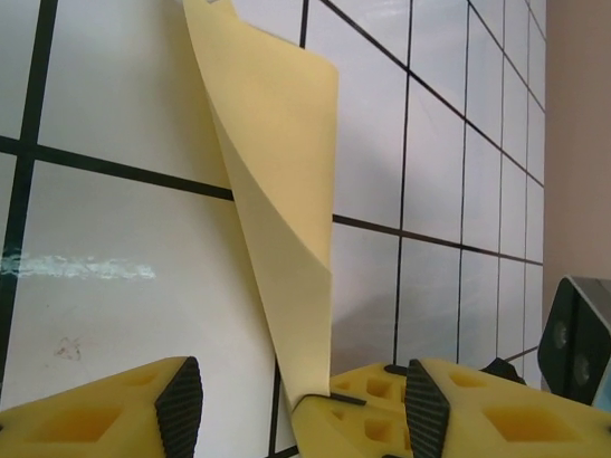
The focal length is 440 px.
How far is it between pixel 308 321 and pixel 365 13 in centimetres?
16.4

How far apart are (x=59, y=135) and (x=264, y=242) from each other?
0.076 meters

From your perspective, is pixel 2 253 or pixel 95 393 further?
pixel 2 253

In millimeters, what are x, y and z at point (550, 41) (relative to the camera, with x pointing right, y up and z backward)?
(366, 280, -654)

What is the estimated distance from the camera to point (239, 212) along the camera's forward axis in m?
0.157

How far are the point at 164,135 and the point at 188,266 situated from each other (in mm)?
43

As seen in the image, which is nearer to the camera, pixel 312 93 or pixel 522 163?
pixel 312 93

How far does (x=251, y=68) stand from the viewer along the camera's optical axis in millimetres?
164

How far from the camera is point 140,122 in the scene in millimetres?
131

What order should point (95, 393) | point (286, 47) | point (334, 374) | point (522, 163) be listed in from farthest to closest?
point (522, 163)
point (334, 374)
point (286, 47)
point (95, 393)

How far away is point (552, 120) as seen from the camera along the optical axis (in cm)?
63.3

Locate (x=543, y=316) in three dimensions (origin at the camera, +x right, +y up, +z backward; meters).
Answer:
(0.305, -0.112, -0.570)

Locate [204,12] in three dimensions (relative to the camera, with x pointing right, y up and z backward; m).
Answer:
(-0.034, 0.073, -0.147)

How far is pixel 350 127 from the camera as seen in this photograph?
0.219 meters

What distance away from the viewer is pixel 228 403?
158mm

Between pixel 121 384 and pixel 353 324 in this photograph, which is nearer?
pixel 121 384

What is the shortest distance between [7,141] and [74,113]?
18 millimetres

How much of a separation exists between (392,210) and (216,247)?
0.425ft

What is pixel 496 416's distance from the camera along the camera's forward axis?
0.232 ft

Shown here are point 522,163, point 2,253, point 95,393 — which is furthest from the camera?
point 522,163

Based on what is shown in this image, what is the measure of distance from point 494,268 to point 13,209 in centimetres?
38.7

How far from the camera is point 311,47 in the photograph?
0.195 metres

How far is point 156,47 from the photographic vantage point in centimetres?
13.5
